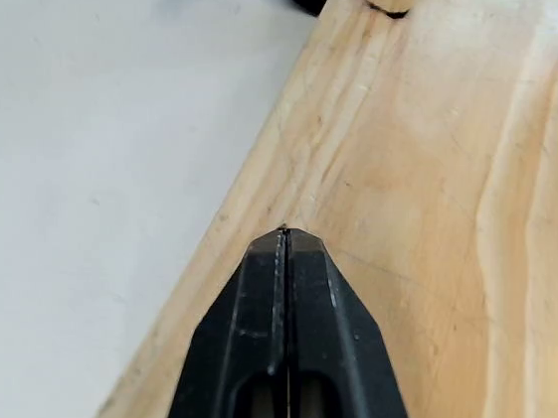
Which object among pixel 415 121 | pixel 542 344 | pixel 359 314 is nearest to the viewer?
pixel 359 314

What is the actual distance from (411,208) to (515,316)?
47mm

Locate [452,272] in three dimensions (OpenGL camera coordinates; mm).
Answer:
(58, -21, -100)

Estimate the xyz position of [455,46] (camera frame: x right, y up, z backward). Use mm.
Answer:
(75, 70, -133)

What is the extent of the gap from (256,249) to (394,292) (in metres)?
0.051

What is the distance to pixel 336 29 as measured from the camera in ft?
0.466

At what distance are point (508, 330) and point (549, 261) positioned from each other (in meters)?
0.031

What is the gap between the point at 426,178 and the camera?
11.4 cm

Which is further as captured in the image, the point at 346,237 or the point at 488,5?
the point at 488,5

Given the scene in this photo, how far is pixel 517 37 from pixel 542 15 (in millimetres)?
22

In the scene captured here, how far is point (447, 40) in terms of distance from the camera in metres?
0.134

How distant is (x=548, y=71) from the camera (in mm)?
130

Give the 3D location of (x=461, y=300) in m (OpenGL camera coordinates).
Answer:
(0.059, -0.030, -0.096)

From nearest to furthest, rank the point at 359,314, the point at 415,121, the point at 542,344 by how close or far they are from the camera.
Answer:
the point at 359,314, the point at 542,344, the point at 415,121

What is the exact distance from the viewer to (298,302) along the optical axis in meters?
0.062

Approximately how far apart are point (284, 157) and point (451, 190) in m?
0.063

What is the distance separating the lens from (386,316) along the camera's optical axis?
3.74 inches

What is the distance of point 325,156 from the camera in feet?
0.380

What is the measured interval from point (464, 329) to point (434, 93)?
93 millimetres

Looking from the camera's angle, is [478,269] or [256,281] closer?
[256,281]

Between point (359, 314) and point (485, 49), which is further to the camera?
point (485, 49)

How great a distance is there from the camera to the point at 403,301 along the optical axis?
0.315ft

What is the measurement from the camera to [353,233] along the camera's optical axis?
0.105 m
